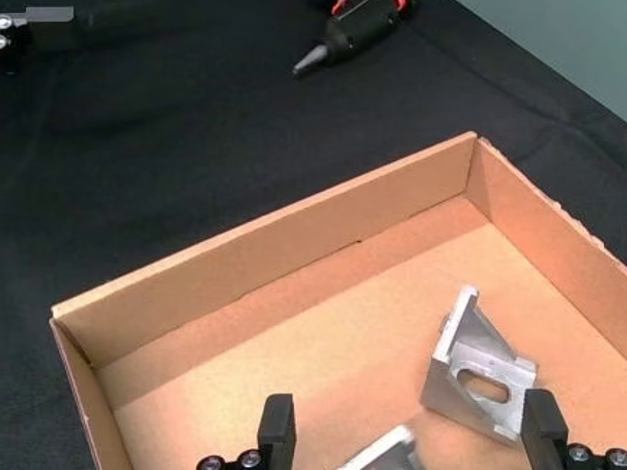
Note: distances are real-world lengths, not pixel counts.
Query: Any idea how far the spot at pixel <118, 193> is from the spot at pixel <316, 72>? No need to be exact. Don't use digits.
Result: One hundred forty-nine millimetres
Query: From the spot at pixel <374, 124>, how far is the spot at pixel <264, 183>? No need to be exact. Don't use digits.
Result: Seventy-nine millimetres
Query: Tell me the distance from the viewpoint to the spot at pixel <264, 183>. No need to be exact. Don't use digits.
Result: Three hundred ten millimetres
